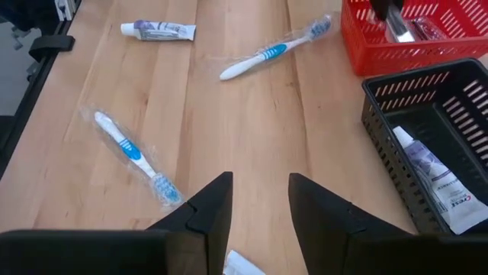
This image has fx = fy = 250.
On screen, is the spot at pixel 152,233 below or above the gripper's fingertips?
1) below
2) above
1
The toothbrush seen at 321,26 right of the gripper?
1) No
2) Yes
2
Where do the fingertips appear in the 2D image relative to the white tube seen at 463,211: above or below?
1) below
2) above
2
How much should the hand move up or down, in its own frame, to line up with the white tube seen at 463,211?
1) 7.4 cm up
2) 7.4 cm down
2
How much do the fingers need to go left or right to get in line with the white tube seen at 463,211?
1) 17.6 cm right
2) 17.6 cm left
1
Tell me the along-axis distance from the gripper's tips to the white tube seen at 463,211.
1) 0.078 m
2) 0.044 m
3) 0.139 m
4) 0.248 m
1
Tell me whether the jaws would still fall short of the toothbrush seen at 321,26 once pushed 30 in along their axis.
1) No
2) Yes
1
